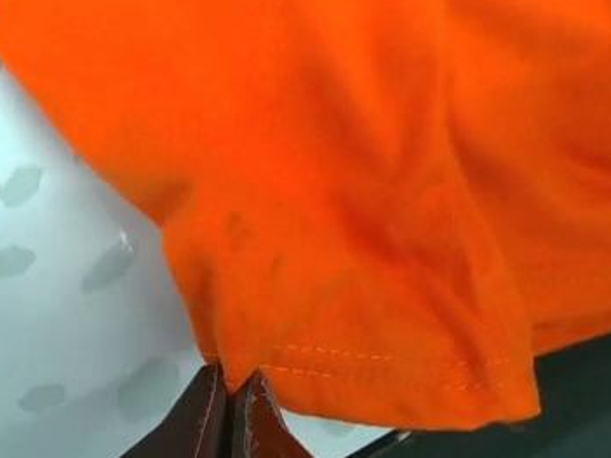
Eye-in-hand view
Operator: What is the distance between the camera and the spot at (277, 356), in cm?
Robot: approx. 16 cm
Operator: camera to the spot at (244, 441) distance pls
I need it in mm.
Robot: approx. 97 mm
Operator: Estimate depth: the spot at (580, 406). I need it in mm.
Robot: approx. 230 mm
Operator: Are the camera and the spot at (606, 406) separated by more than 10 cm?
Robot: yes
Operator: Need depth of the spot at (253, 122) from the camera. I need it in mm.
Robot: approx. 172 mm
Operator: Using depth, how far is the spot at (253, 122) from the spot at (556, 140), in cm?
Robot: approx. 9 cm
